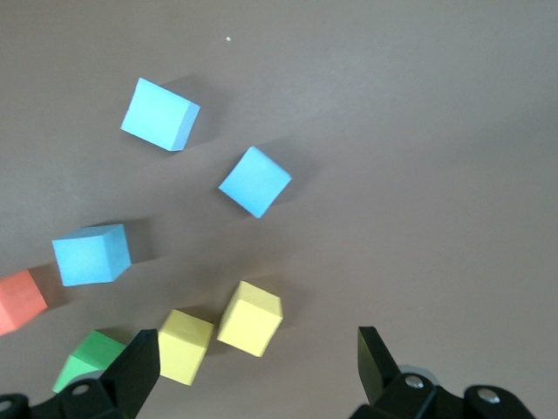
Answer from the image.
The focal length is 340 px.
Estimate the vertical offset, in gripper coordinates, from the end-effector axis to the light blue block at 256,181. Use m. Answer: up by 0.067 meters
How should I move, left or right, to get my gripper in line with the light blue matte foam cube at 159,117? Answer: left
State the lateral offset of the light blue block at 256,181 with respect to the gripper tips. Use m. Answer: left by 0.015 meters
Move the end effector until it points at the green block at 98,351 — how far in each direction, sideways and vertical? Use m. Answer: left by 0.238 meters and down by 0.166 meters
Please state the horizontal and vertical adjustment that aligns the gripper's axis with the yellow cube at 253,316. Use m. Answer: left by 0.022 meters and down by 0.102 meters
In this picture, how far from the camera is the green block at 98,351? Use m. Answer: approximately 0.460 meters
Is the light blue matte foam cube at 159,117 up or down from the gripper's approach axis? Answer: up
